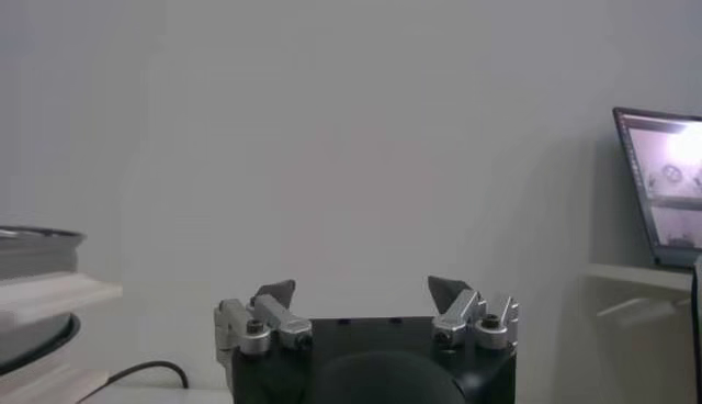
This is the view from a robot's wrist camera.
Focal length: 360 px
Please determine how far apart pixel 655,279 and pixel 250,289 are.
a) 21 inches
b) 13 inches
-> a) 21 inches
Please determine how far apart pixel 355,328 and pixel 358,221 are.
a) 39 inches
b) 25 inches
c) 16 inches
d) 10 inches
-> c) 16 inches
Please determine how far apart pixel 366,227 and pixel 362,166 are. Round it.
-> 4 inches
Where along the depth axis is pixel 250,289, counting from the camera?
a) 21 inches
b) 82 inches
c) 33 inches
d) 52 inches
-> a) 21 inches
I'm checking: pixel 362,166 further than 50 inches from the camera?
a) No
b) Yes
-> a) No
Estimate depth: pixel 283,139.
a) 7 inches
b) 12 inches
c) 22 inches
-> c) 22 inches
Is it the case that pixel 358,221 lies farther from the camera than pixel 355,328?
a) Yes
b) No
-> a) Yes
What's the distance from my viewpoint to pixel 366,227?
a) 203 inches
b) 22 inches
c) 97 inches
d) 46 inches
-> b) 22 inches
